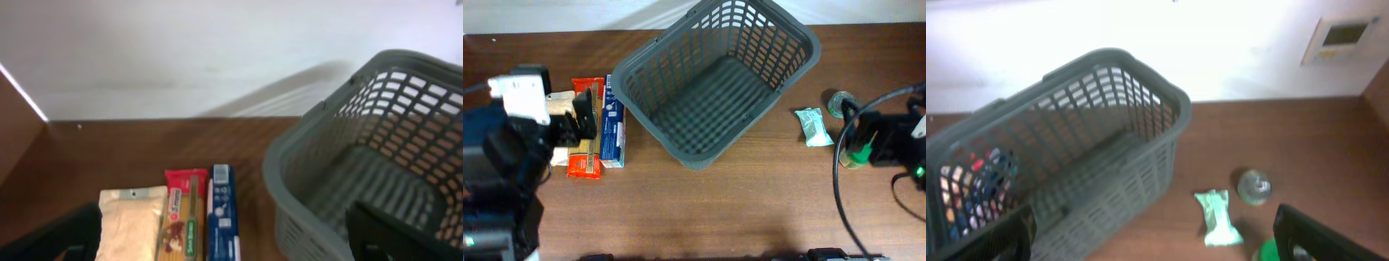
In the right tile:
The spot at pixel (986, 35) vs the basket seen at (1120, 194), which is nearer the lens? the basket seen at (1120, 194)
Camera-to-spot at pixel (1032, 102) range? 48.2 cm
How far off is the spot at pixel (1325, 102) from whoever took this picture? 72.4 cm
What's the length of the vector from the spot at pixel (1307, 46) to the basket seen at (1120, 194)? 60.9 cm
